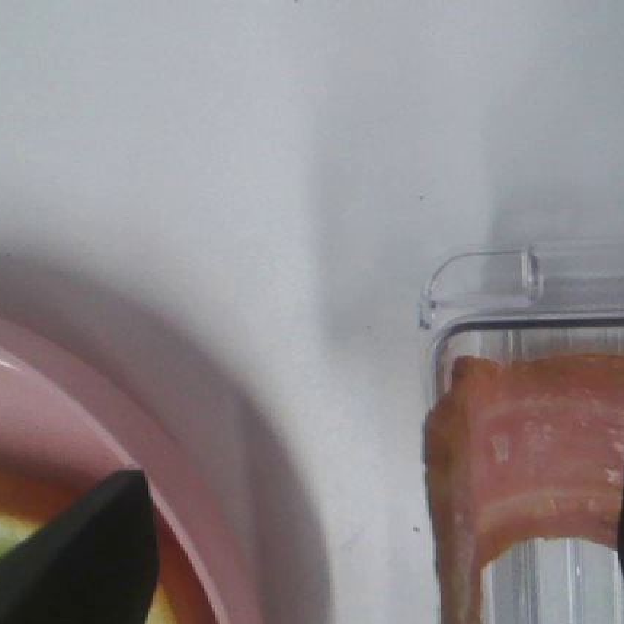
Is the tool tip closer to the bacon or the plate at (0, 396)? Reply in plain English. Nearer: the bacon
